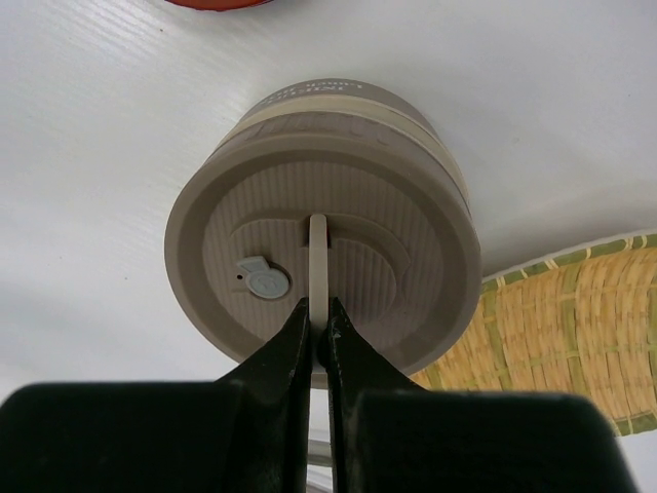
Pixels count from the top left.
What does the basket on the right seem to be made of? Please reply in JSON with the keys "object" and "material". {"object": "basket", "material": "woven plant strips, likely bamboo"}
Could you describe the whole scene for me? A round taupe container with a ribbed lid sits on a white surface, seen from above, and dark gripper fingers are closed around the pale upright handle on its lid. A woven basket in yellow and green tones lies to the right. Part of a reddish object peeks in at the top edge, and something shiny and metallic shows at the bottom between the gripper's fingers.
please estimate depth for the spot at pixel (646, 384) 252 mm.
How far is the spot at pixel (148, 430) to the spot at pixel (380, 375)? My estimate is 56 mm.
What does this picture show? It shows a black gripper holding the lid handle of a round taupe container on a white surface, next to a woven basket.
